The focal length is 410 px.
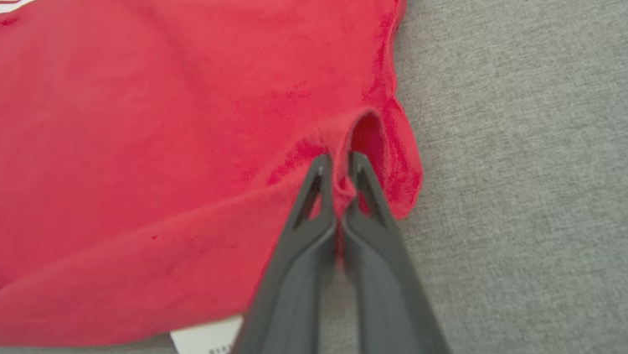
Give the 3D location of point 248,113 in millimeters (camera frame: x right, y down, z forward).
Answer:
(-30, -29, 187)

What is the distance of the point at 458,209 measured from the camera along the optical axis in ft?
0.48

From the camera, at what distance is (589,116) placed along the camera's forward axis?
14.3cm

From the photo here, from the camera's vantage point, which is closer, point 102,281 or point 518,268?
point 518,268

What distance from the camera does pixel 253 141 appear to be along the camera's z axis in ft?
0.59

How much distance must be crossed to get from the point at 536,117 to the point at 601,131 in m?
0.02

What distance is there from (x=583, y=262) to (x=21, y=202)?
0.841 ft

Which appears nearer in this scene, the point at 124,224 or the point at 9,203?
the point at 124,224

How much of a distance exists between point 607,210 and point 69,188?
23.3 centimetres

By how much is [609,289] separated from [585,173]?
0.04 m

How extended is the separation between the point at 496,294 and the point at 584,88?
0.08 metres

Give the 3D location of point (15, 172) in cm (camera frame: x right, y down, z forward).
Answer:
(-16.8, -0.3, 23.4)

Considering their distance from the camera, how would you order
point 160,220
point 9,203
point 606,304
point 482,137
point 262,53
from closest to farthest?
1. point 606,304
2. point 482,137
3. point 160,220
4. point 262,53
5. point 9,203

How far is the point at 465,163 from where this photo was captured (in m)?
0.15

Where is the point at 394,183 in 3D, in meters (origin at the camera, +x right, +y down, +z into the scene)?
(0.029, 0.002, 0.148)

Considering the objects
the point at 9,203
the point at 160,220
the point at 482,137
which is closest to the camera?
the point at 482,137

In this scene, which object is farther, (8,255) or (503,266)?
(8,255)

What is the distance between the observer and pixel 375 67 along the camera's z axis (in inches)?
6.88

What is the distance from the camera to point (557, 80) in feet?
0.50

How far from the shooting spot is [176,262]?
0.16 m

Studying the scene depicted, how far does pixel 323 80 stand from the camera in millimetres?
181

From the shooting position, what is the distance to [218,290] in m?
0.15

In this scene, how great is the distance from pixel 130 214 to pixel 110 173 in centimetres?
3.0
